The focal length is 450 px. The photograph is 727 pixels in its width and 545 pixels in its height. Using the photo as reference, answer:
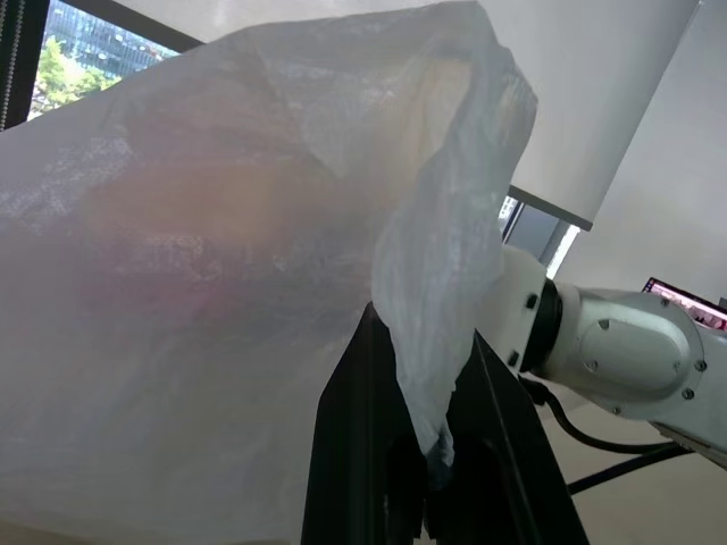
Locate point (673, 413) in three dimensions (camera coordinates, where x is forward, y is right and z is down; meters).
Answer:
(0.217, 0.152, 0.068)

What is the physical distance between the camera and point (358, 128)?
11.9 cm

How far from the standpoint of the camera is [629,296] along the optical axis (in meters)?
0.221

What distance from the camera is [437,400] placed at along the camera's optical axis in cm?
6.3

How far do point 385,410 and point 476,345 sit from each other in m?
0.019

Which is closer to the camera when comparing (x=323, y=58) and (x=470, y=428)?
(x=470, y=428)

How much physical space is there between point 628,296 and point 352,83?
181mm

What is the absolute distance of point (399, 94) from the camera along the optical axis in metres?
0.113

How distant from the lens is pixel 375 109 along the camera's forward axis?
11.6 centimetres

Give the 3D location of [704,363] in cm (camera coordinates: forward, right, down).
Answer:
(21.3, 16.4, 4.3)

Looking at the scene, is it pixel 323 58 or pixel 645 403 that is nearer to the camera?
pixel 323 58

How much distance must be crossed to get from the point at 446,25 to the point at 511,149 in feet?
0.121

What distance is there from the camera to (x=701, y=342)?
0.702ft

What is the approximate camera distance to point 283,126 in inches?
4.81

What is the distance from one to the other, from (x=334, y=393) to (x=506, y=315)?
0.149m

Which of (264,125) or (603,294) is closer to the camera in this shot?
(264,125)

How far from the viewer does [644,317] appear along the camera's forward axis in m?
0.213

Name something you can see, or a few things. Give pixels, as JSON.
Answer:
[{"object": "film", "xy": [437, 341]}]
